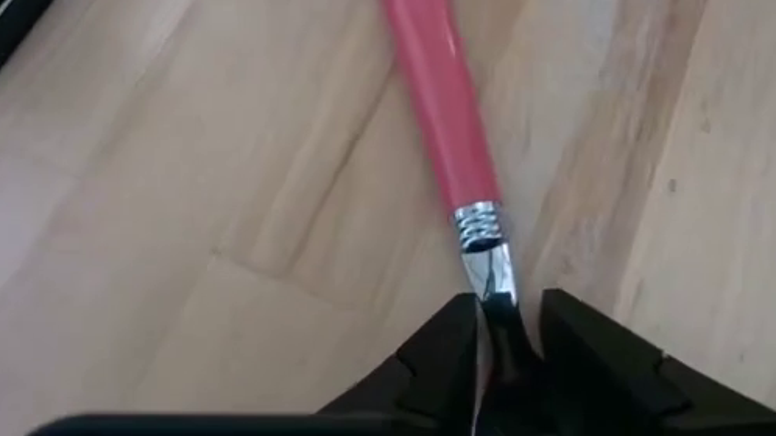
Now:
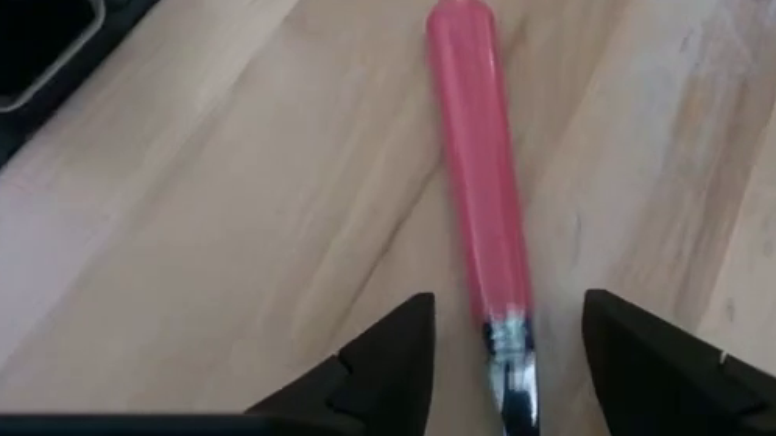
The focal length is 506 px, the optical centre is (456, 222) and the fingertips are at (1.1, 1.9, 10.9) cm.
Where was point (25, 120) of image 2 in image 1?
out of view
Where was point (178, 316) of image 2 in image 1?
[148, 249]
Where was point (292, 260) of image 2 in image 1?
[257, 178]
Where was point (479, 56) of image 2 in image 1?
out of view
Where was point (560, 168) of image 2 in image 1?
[507, 67]
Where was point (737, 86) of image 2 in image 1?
out of view
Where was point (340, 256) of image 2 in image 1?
[305, 166]
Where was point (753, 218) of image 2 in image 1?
[693, 99]
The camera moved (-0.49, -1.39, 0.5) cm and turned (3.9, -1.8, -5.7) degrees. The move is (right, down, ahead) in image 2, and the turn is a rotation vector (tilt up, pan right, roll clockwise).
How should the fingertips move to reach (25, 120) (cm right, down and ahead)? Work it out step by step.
Match in image 1: out of view, so can't triangulate
Depth by eye ≈ 13.6 cm
Right of the camera ≈ -11.8 cm
Down from the camera ≈ -2.8 cm
Offset = (right, down, depth) − fingertips = (-11.8, -2.8, 13.6) − (1.1, 1.9, 10.9) = (-12.9, -4.7, 2.7) cm
Between the fingers? no
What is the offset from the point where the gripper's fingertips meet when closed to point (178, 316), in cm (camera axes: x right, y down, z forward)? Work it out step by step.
Match in image 1: (148, 249)
Lens distortion: small
Without the rotation = (148, 249) rotated by (-3.9, 1.8, 5.7) degrees = (165, 253)
Parallax in y = 253 − 316 = -63 px
Pixels from centre = 253 − 222 = 31 px
Depth = (focal length × move down − pixels from centre × move ahead) ÷ parallax = (506 × (-1.39) − 31 × 0.5) ÷ (-63) = (-703.34 − 15.5) ÷ (-63) = -718.84 ÷ (-63) = 11.4 cm
Right of the camera = (x − centre x) × depth ÷ focal length = (178 − 456) × 11.4 ÷ 506 = -6.3 cm
Down from the camera = (y − centre y) × depth ÷ focal length = (316 − 222) × 11.4 ÷ 506 = 2.1 cm
Offset = (right, down, depth) − fingertips = (-6.3, 2.1, 11.4) − (1.1, 1.9, 10.9) = (-7.4, 0.2, 0.5) cm
Between the fingers? no
